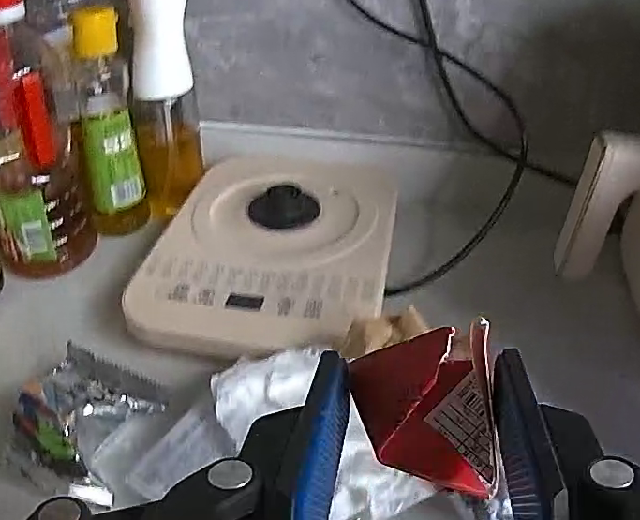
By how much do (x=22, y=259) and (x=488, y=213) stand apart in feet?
1.30

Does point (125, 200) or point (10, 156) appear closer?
point (10, 156)

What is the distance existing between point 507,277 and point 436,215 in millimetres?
97

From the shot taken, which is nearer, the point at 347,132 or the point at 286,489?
the point at 286,489

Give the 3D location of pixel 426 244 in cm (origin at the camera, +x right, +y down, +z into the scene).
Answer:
(8.6, -1.3, 46.2)

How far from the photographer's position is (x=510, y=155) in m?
0.48

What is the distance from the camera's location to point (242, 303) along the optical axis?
1.204 feet

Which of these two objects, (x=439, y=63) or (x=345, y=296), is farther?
(x=439, y=63)

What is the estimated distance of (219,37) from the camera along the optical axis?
1.572 feet

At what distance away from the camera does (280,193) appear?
17.41 inches

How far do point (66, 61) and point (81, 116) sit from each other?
0.05 meters

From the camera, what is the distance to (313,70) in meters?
0.48

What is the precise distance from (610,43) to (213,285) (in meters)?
0.37

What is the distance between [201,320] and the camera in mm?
355

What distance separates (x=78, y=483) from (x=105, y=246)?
238 millimetres

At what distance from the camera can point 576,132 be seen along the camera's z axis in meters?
0.47

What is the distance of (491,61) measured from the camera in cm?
44.6

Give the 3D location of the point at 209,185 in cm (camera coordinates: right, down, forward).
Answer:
(-9.5, -6.2, 48.4)

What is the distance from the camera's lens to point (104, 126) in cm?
42.1

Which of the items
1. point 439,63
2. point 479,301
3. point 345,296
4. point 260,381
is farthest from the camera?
point 439,63

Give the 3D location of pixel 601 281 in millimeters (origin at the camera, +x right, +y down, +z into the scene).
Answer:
(220, 19, 415)

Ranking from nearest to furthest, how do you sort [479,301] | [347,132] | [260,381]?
[260,381] → [479,301] → [347,132]

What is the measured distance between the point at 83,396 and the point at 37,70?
22.2 centimetres
